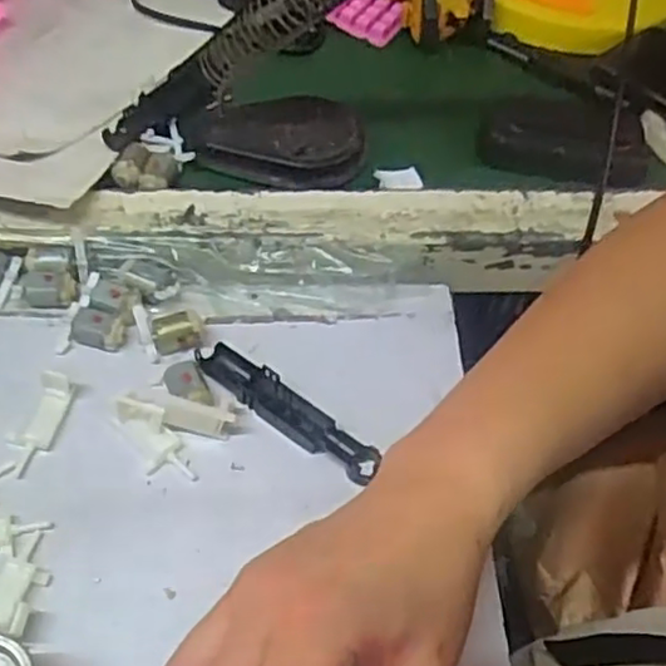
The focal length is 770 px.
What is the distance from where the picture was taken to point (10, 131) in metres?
0.509

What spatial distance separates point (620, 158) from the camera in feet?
1.747

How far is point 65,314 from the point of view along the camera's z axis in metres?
0.433

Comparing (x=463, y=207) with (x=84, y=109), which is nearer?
(x=463, y=207)

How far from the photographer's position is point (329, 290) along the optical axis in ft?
1.518

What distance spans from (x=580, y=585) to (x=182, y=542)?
74.1 cm

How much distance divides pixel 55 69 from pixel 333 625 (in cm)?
48.2

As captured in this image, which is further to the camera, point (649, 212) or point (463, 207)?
point (463, 207)

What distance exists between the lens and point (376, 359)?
0.460 meters

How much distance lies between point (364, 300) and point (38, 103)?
0.272 meters

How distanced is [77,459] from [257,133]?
0.250 m

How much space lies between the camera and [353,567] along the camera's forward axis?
0.248 metres

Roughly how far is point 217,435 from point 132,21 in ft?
1.253

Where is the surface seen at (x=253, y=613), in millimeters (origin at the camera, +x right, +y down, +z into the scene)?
(-27, 95, 247)

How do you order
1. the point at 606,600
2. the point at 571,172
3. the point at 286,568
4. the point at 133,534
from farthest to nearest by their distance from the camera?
1. the point at 606,600
2. the point at 571,172
3. the point at 133,534
4. the point at 286,568

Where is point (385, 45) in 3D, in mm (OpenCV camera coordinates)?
(37, -212, 630)

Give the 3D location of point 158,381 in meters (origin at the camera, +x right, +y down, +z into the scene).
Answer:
(-0.096, 0.028, 0.417)

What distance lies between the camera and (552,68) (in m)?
0.617

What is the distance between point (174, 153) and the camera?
52.0cm

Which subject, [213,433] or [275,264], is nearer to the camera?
[213,433]

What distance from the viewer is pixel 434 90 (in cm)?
60.4

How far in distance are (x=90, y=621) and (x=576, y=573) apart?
77.7 cm

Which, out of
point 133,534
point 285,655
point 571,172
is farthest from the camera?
point 571,172
